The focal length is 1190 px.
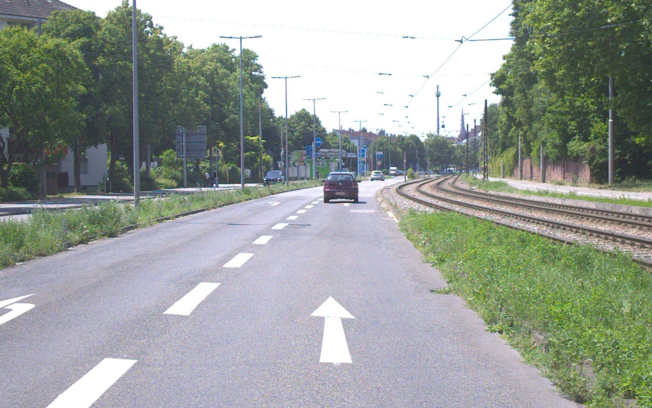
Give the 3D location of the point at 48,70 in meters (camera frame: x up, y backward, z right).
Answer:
(6.90, -61.47, -14.38)

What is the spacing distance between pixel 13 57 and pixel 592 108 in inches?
1419

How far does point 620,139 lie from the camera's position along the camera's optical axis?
223ft

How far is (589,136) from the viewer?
7371 cm

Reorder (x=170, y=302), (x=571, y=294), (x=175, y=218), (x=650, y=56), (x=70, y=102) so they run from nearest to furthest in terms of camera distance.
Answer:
(x=571, y=294), (x=170, y=302), (x=175, y=218), (x=650, y=56), (x=70, y=102)

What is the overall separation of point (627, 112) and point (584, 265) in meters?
60.4

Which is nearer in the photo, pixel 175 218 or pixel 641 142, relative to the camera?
pixel 175 218

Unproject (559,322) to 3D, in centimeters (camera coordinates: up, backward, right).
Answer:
(-100, -1006, 198)

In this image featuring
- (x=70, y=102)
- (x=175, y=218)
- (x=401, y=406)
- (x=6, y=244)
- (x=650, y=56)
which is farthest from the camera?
(x=70, y=102)

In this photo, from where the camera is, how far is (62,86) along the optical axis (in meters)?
61.5

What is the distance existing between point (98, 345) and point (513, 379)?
3694mm

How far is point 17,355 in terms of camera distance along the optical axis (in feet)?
32.7

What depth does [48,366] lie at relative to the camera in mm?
9281

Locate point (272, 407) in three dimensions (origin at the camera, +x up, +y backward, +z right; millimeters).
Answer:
(-1317, -7732, -347)

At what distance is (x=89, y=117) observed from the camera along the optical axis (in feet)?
225

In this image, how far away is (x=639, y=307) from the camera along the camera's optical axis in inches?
385

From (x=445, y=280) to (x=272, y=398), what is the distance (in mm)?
9172

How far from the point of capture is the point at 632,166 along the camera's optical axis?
69.1 m

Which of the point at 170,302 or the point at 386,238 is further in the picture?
the point at 386,238

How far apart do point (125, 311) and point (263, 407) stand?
18.6ft

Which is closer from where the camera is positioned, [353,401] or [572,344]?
[353,401]

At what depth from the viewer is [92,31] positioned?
79.5 meters

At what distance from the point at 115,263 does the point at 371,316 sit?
7.49 meters
